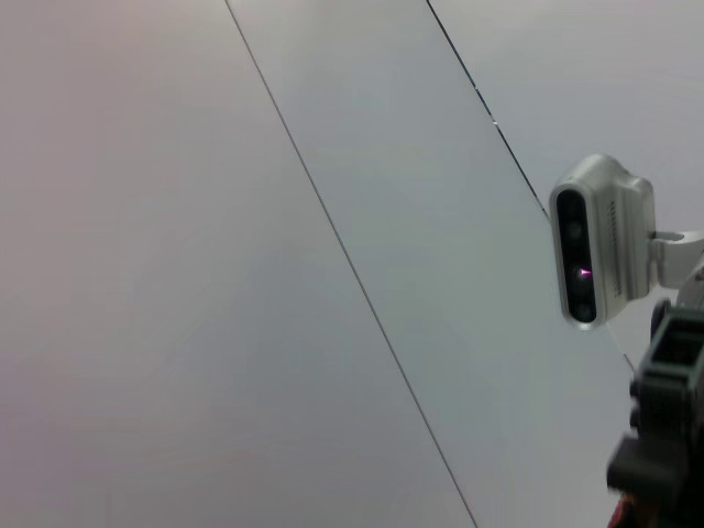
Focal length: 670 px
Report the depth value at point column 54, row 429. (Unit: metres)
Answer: Looks like 0.422 m.
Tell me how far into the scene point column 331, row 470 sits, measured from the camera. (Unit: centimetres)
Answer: Looks like 53.4 cm.
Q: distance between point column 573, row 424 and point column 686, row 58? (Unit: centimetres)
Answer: approx 44.1 cm
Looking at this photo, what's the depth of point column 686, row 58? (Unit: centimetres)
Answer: Close to 78.3 cm.
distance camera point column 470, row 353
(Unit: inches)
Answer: Somewhere near 27.6 in.
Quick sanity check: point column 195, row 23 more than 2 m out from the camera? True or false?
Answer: False.
